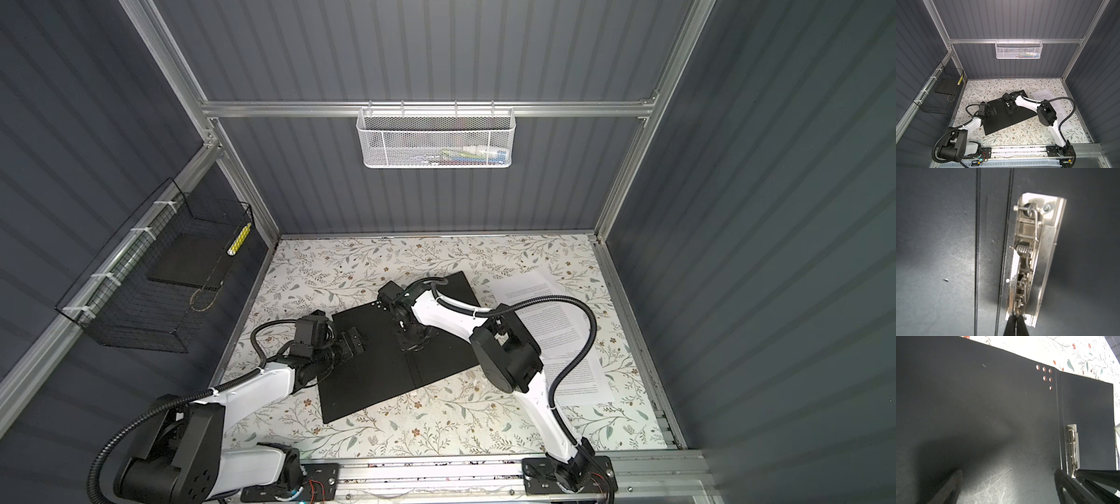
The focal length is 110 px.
Q: Which direction, up or down in its own view, must the hand go to point right at the metal clip seen at [1033, 257]?
A: Up
Q: Tell me whether the metal clip seen at [1033, 257] is left or right of the end effector.
A: Right
